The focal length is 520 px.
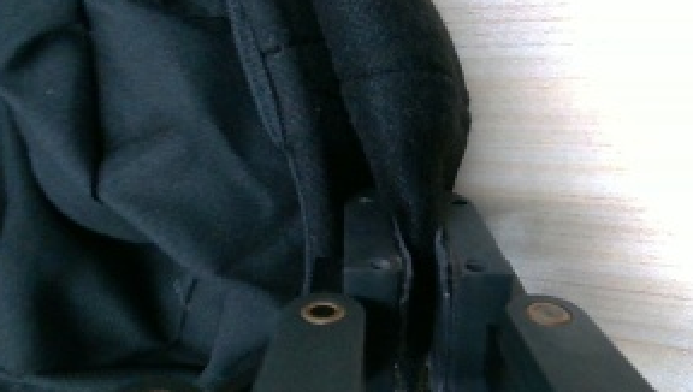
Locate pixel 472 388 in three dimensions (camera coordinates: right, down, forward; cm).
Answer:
(2.0, 3.0, 8.2)

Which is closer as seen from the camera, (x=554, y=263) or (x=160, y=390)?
(x=160, y=390)

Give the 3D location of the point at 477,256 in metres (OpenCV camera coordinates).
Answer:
(0.020, 0.009, 0.081)

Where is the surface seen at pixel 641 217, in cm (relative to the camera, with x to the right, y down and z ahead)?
(7.2, 0.5, 12.6)

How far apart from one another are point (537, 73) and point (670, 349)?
7.9 cm

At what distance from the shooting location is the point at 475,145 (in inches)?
5.40

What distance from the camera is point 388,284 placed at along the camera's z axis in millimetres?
79

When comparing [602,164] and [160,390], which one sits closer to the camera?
[160,390]

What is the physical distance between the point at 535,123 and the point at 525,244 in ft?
0.11

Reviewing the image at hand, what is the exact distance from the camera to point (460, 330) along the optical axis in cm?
7.9

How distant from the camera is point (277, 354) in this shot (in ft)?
0.21

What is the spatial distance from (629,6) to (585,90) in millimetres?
20

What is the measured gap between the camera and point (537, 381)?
61 mm

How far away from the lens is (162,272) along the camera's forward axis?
172 mm

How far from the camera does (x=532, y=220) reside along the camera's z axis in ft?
0.45

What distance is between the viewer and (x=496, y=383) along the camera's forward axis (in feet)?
0.25

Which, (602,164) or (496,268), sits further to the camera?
(602,164)

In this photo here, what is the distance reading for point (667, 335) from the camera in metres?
0.13

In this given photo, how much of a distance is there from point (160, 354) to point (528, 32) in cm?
14.7

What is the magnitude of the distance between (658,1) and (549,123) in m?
0.04
